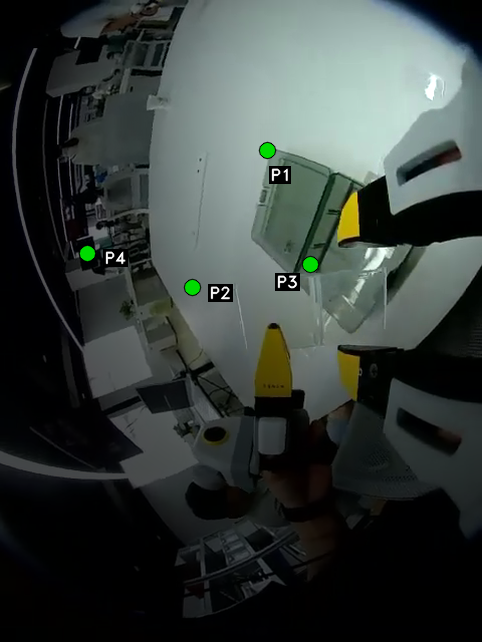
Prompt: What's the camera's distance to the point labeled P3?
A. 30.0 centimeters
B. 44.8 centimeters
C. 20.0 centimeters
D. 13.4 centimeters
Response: A. 30.0 centimeters

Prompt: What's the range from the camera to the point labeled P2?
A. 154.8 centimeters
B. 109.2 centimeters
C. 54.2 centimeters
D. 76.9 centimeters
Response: D. 76.9 centimeters

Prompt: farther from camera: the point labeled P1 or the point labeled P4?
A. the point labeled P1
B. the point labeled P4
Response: B. the point labeled P4

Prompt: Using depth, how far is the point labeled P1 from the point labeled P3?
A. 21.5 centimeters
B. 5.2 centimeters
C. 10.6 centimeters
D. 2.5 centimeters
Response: A. 21.5 centimeters

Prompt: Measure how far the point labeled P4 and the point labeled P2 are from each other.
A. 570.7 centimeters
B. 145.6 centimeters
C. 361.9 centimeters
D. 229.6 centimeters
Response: C. 361.9 centimeters

